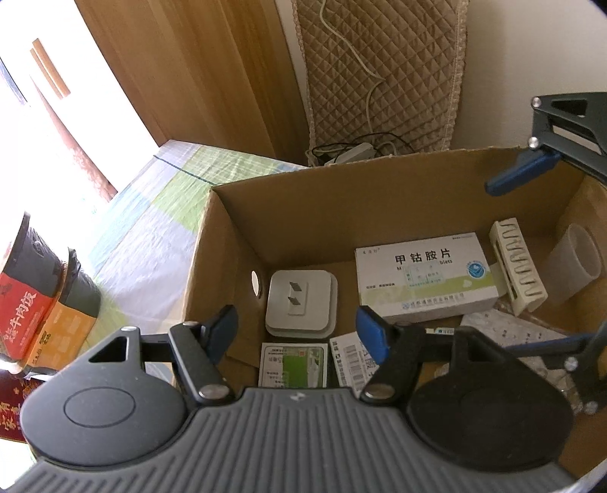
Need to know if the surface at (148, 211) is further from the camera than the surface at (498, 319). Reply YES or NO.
YES
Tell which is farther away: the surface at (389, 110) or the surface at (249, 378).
the surface at (389, 110)
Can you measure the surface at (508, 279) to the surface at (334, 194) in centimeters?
17.7cm
